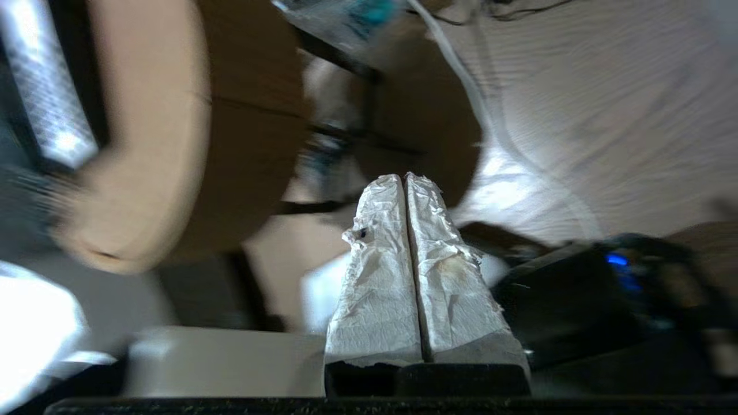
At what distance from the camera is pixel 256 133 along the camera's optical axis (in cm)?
39.2

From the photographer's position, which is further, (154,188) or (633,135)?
(633,135)

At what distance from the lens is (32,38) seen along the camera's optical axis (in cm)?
39.5

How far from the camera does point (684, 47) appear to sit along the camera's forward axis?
1.956ft

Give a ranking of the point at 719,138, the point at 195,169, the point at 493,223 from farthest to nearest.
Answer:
the point at 493,223 > the point at 719,138 > the point at 195,169

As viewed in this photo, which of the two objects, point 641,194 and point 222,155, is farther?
point 641,194

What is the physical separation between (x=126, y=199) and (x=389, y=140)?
0.606 m

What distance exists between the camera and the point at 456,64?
813 millimetres

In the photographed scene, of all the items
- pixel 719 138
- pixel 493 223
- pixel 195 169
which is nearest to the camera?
pixel 195 169

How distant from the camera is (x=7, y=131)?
42.3 cm

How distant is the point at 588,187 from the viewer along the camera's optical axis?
0.699m

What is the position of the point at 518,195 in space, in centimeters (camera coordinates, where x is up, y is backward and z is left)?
(2.8, -76.7, -30.6)

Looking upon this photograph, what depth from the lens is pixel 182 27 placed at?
0.338 meters

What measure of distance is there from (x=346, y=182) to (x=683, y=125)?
0.700 meters

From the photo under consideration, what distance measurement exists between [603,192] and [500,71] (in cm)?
31.6

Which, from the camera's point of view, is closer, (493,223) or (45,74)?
(45,74)

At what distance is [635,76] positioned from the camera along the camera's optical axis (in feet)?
2.093

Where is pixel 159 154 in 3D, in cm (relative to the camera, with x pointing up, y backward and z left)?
(5.7, -39.0, 22.4)

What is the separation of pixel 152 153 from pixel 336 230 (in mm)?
642

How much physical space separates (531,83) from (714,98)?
285 millimetres

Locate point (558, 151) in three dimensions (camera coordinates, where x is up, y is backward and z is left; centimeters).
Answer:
(11.1, -72.2, -36.8)

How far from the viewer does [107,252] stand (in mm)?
451

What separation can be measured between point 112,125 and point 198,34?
179 millimetres
